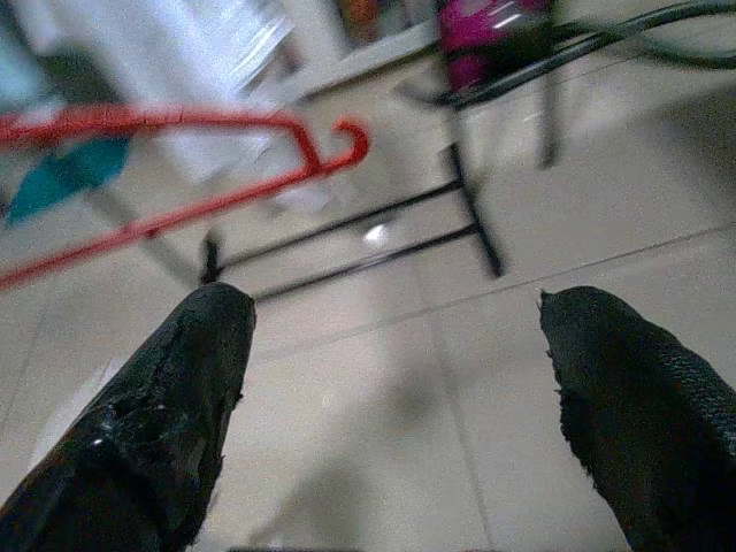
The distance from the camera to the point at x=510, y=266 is 918 mm.
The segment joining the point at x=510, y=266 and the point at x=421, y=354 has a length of 250 mm.
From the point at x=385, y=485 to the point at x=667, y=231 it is 698 mm.
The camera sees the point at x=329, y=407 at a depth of 888 mm.
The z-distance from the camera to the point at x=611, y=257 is 870 mm.
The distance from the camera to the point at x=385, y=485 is 794 mm.
